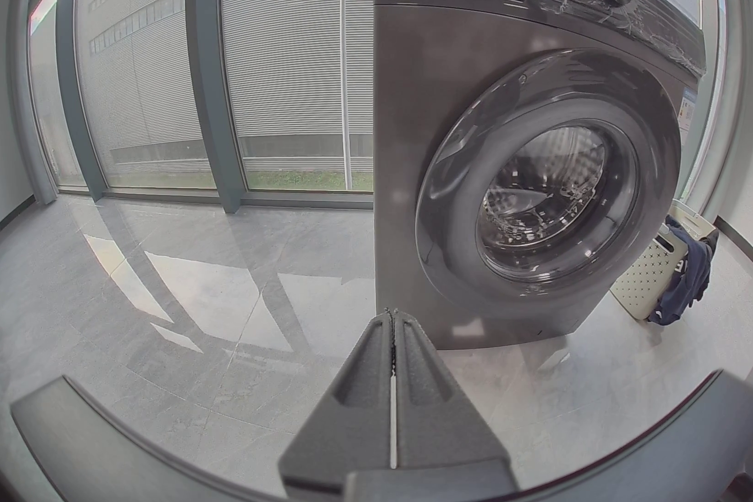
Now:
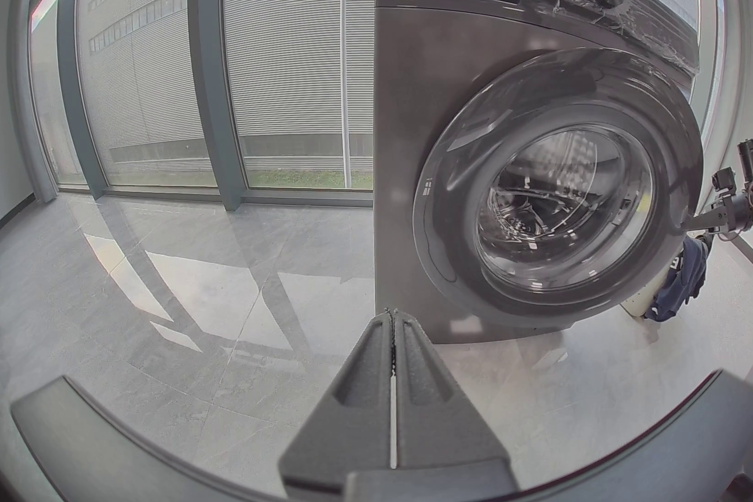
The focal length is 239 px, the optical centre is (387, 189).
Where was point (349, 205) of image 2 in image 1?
[350, 207]
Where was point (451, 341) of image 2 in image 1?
[453, 346]
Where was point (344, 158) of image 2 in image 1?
[345, 158]
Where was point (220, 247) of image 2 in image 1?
[220, 249]
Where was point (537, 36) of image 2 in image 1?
[541, 34]
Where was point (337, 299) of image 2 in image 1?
[337, 302]
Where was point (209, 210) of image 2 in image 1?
[208, 212]
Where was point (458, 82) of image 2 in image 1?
[460, 82]
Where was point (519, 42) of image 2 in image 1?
[523, 41]
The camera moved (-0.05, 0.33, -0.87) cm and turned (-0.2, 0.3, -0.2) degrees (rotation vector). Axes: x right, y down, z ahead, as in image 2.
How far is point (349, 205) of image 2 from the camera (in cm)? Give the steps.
In image 1: (350, 207)
Lens distortion: small
Without the rotation = (350, 207) rotated by (0.2, -0.3, 0.2) degrees = (349, 206)
Shift in y = 206 - 205 = 1 px, too small to triangulate
Estimated depth ≈ 116.3 cm
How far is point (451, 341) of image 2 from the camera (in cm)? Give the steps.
In image 1: (453, 346)
Lens distortion: too large to triangulate
Estimated depth ≈ 55.2 cm
